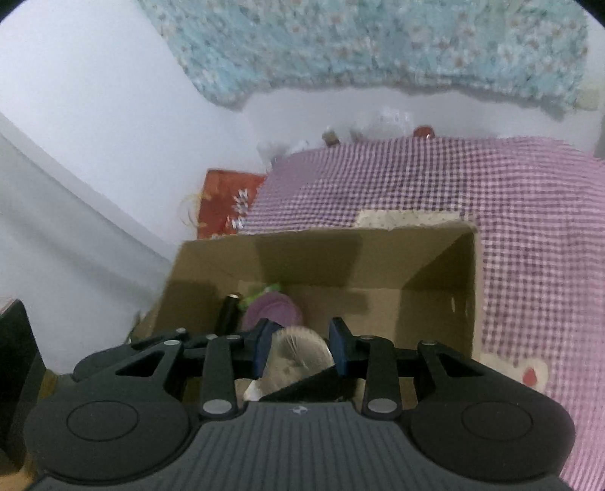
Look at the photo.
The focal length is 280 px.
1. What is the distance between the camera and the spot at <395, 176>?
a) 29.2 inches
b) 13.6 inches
b
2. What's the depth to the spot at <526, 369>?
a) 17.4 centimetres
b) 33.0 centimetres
a
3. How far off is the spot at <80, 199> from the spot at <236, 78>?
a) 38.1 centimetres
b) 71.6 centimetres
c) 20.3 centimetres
b
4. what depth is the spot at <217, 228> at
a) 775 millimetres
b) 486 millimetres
a
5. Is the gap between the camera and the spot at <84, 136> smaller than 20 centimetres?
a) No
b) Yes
a
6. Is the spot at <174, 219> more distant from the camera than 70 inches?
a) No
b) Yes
a
